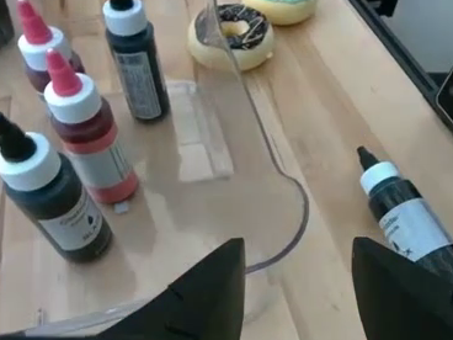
Looking at the picture, would you say the doughnut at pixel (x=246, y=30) is left or right of the white cap at pixel (x=28, y=174)? Answer: right
If someone dragged the white cap at pixel (x=28, y=174) to the doughnut, would that drag bring the object closer to the camera or farther from it? Answer: farther
In the image, should the white cap at pixel (x=28, y=174) move up or down to reach the doughnut? Answer: up
